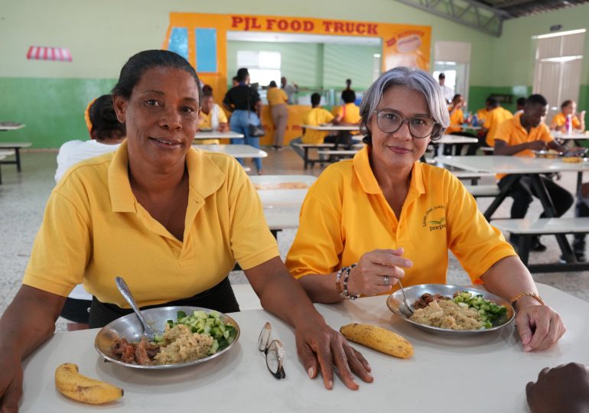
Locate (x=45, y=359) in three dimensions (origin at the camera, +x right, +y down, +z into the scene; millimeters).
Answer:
(-529, 326, 1062)

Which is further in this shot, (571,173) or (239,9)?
(239,9)

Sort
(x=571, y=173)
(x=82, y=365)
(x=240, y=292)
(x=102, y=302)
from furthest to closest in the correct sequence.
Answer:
1. (x=571, y=173)
2. (x=240, y=292)
3. (x=102, y=302)
4. (x=82, y=365)

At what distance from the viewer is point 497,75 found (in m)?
13.5

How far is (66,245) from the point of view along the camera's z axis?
1.24 m

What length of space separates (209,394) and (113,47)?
36.4ft

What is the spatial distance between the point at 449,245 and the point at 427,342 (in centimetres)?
62

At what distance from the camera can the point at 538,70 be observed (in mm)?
12305

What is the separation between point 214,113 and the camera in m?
6.88

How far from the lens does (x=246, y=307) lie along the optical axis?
214 cm

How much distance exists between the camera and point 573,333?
1214mm

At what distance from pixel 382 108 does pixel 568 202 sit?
3.44 meters

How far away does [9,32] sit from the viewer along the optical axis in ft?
33.2

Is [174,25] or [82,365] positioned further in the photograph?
[174,25]

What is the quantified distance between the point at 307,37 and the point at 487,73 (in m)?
4.99

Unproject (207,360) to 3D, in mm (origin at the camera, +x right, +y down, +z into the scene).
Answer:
(-179, 318, 1030)

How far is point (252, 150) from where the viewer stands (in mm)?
5191

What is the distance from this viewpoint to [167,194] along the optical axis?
1437 millimetres

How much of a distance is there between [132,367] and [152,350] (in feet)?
0.23

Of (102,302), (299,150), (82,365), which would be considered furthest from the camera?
(299,150)

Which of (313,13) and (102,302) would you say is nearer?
(102,302)

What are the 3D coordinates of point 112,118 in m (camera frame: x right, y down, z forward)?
(-0.97, -0.47, 2.66)

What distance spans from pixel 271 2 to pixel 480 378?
449 inches
